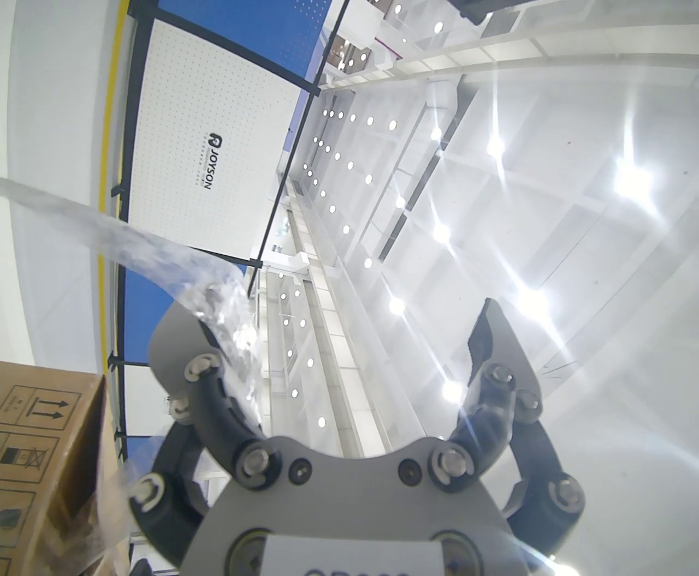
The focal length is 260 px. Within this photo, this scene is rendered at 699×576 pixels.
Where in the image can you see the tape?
(126, 240)

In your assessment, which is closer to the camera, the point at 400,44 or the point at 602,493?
the point at 602,493

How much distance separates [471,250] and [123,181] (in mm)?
5201

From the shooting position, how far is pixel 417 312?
228.55 inches

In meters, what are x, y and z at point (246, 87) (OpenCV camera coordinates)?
(-0.759, -1.381, 1.720)

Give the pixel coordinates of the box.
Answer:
[49,437]

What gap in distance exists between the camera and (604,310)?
3449mm

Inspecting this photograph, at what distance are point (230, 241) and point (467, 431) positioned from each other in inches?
100.92

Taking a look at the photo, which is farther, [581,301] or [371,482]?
[581,301]

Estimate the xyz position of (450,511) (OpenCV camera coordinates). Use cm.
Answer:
(1.9, 4.6, 5.1)

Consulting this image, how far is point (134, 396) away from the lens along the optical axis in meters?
2.954

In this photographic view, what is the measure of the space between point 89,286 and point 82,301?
121 millimetres

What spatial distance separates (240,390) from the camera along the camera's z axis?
0.280ft

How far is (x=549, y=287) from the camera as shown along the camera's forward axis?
13.242ft

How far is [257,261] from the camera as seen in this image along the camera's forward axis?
249.1 centimetres

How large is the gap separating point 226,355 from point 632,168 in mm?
5327

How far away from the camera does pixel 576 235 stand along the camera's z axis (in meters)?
3.786

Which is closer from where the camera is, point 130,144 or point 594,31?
point 130,144

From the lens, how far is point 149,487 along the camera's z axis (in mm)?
63
